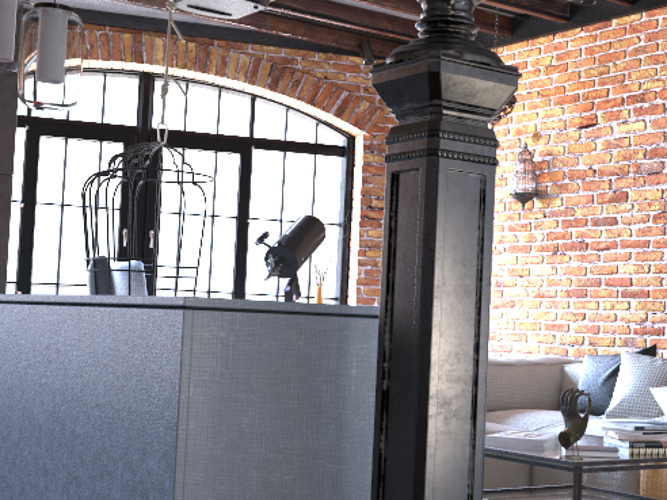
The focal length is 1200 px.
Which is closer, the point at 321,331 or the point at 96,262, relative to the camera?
the point at 321,331

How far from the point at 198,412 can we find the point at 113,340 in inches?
13.1

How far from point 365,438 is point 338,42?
5808 mm

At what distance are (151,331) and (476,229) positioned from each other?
0.63 meters

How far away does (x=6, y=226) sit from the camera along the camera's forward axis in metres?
4.98

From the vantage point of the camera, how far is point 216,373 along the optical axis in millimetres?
2168

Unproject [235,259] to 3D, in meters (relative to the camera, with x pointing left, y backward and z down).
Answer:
(0.66, -8.33, 0.07)

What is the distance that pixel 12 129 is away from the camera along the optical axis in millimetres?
5004

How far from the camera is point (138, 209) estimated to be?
8.17 m

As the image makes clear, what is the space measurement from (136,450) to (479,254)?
2.42ft

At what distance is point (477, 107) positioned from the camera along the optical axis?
2.08 m

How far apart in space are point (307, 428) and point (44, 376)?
2.41ft

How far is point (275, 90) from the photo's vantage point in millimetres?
8155

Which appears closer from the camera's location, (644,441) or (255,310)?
(255,310)

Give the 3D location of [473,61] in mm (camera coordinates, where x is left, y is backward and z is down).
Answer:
(-240, -2049, -323)

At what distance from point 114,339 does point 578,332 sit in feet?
15.3

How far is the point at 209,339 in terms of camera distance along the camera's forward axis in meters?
2.16

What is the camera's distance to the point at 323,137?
152 feet

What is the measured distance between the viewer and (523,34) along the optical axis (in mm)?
7219

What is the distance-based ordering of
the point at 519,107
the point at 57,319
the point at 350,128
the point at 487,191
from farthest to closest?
the point at 350,128, the point at 519,107, the point at 57,319, the point at 487,191

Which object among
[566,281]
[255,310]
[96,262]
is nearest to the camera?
[255,310]

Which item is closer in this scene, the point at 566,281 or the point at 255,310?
the point at 255,310

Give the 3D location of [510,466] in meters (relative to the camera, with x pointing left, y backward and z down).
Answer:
(-0.77, -5.17, 0.94)
